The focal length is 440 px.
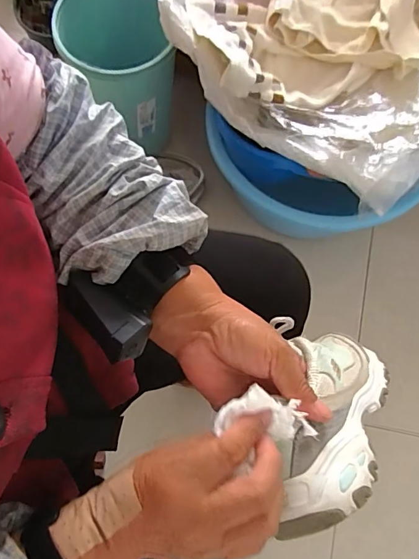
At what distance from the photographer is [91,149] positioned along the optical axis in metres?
0.313

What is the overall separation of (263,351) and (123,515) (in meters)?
0.146

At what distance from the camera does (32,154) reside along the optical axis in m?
0.300

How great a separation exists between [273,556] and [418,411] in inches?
16.28

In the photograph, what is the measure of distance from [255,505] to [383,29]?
2.375ft

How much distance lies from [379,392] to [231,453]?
0.676 ft

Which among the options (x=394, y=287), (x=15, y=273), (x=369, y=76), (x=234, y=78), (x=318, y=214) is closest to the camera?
(x=15, y=273)

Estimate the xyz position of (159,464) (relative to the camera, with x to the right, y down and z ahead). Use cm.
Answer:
(-3.3, 12.2, 26.2)

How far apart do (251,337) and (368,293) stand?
2.503ft

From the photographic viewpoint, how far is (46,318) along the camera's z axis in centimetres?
28.3

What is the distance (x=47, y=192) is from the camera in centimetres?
30.3

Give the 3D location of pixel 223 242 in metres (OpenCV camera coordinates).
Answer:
(0.012, -0.033, 0.525)

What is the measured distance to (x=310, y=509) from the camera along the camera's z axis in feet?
0.930

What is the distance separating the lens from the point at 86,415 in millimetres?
335

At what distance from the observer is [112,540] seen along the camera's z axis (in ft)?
0.855

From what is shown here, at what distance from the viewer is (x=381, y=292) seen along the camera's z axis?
100.5 cm

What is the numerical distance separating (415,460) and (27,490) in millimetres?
774

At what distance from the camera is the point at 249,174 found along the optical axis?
2.822 feet

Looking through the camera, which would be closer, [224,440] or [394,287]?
[224,440]

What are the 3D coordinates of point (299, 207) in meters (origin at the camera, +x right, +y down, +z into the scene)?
(0.159, -0.115, 0.861)

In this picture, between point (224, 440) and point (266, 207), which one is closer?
point (224, 440)

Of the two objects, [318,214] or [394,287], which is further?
[394,287]

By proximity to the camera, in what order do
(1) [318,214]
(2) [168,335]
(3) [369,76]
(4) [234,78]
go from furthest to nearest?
(1) [318,214]
(3) [369,76]
(4) [234,78]
(2) [168,335]
